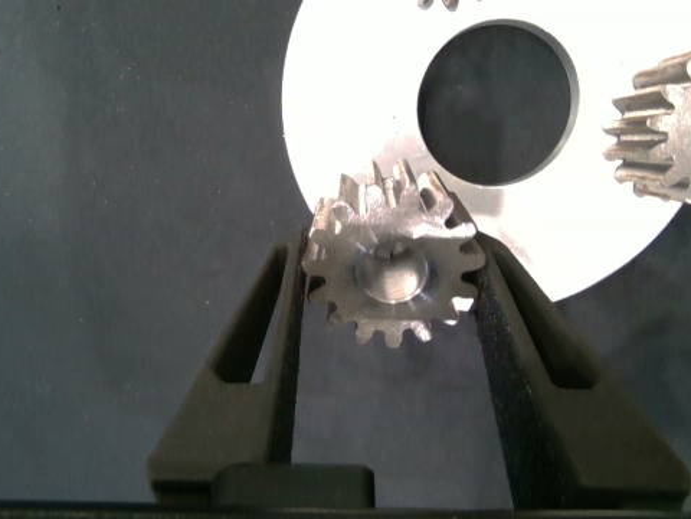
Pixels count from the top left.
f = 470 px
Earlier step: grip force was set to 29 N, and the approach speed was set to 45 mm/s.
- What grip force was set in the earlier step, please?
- It was 29 N.
- Is it the case that the point at x=657, y=271 is closer to the camera than the small silvery-white spur gear located at x=390, y=274?
- No
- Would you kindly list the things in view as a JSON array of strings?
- ["toothed metal gears", "pale round disc with a central hole", "black gripper fingers", "dark flat surface"]
- Estimate depth: the point at x=23, y=479.
- 20.3 centimeters
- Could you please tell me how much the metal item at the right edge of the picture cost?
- I'm sorry, but I can't tell its cost from a photo.
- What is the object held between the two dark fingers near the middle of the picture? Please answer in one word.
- Gear
- Tell me how far into the scene the point at x=485, y=196 sits, measured from the camera.
- 15.6 centimeters
- camera to the flat white round carrier disc located at x=347, y=87 distance pls
- 15.0 centimeters
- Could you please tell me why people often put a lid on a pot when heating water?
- A lid keeps heat and steam in, so the water boils sooner.
